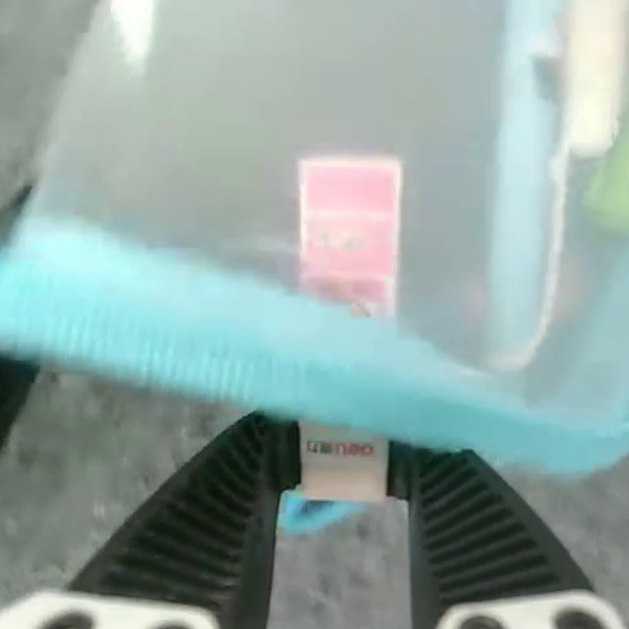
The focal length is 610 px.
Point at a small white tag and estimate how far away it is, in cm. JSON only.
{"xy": [342, 453], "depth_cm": 12.1}
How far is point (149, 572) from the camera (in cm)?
8.1
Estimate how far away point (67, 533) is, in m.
0.198
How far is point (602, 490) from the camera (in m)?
0.195
